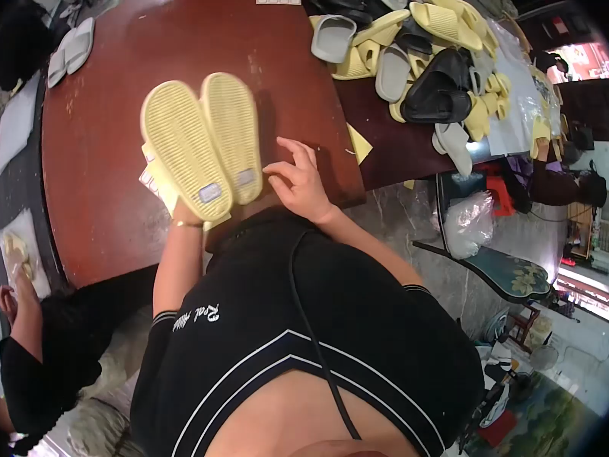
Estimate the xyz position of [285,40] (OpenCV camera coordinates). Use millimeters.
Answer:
(-45, -509, 481)

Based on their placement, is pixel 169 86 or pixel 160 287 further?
pixel 160 287

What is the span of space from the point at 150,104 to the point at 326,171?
42.9 cm

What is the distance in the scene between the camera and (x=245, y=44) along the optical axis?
0.47 m

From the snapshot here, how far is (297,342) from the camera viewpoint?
185 millimetres

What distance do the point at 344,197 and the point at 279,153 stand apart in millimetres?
201

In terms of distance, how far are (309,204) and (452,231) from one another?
3.849 feet

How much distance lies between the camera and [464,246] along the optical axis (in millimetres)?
1173

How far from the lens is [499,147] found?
0.81 m

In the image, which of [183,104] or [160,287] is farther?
[160,287]

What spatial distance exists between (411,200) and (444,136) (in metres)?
1.06

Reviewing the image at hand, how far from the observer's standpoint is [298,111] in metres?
0.53

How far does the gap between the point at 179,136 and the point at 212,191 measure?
0.351ft

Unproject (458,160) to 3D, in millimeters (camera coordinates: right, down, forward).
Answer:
(559, -244, 686)

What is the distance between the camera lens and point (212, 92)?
322 millimetres

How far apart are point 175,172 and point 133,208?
30.9 cm

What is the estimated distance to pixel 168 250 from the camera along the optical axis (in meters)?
0.34

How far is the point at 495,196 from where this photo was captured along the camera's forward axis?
4.136ft

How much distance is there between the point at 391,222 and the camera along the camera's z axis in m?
1.65

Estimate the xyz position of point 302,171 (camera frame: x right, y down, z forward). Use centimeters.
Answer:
(-0.2, -9.2, 37.1)
